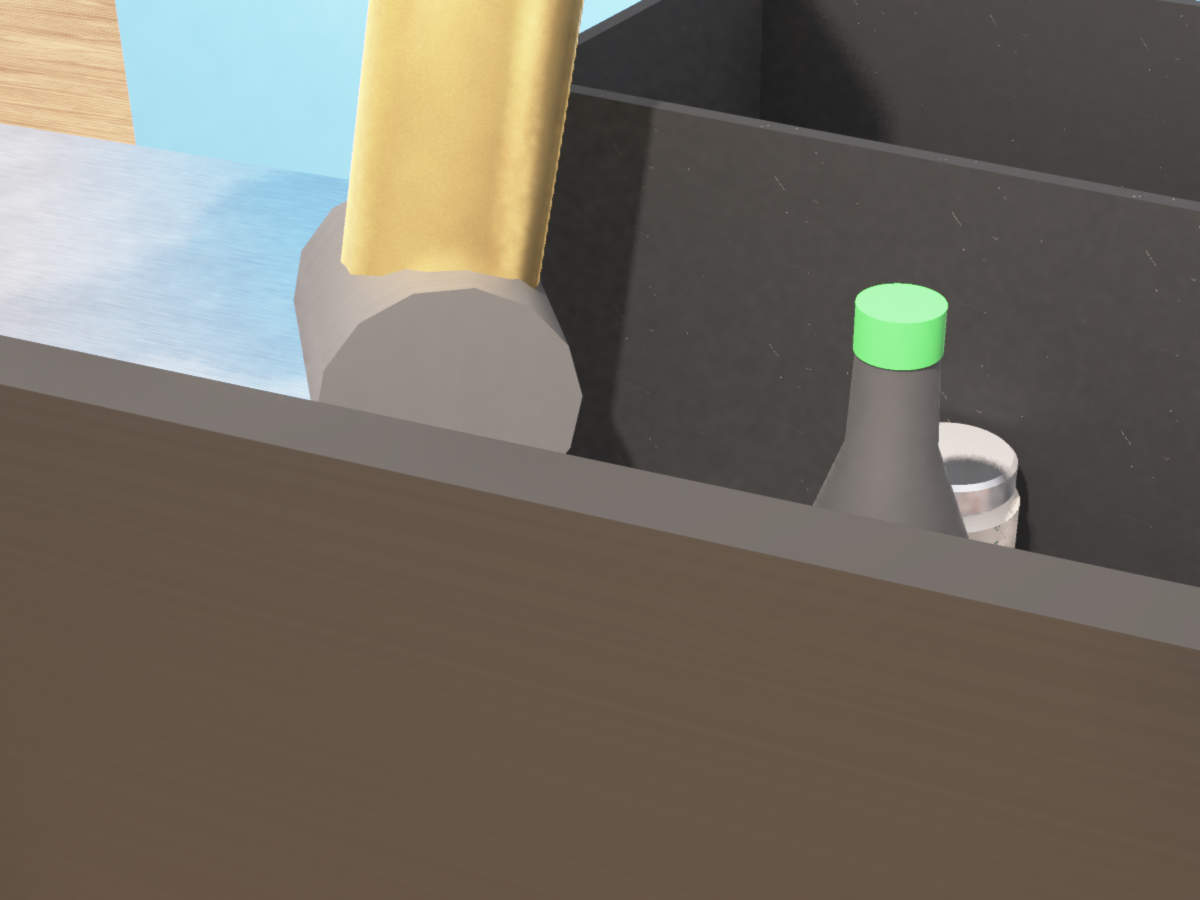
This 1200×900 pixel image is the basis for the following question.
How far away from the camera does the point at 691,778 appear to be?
1.320ft

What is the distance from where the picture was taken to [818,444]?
86.0 centimetres

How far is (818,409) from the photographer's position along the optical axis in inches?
33.52

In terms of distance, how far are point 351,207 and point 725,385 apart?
0.206 meters

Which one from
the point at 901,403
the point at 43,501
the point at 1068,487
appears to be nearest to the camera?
the point at 43,501

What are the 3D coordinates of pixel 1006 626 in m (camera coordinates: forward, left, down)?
(0.352, -0.075, 0.032)

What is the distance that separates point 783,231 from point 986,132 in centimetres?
25.4

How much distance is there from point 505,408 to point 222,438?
0.342 m

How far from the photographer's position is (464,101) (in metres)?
0.704

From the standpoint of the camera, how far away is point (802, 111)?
1078mm

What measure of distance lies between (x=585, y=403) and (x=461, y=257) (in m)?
0.200

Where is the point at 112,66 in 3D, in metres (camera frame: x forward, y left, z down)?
(3.598, 0.915, -0.720)

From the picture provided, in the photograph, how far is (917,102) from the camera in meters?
1.039

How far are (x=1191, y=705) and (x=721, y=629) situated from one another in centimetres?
9.0

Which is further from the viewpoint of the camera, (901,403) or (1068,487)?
(1068,487)

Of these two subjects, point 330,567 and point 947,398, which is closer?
point 330,567

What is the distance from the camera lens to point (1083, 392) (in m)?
0.779

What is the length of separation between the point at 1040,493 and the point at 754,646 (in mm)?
460

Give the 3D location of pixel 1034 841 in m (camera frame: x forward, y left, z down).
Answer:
(0.373, -0.085, 0.076)

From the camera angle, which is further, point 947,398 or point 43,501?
point 947,398

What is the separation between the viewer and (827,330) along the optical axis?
83.0cm

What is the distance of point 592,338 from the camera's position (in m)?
0.901

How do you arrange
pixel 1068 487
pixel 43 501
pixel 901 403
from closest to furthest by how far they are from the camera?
pixel 43 501 < pixel 901 403 < pixel 1068 487
